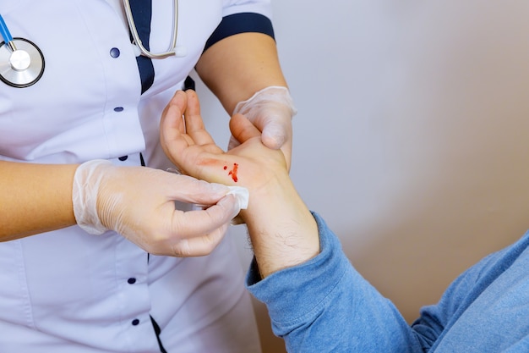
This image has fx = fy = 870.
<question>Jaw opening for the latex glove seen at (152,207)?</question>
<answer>7.8 centimetres.</answer>
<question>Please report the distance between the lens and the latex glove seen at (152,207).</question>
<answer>83.4 centimetres.</answer>
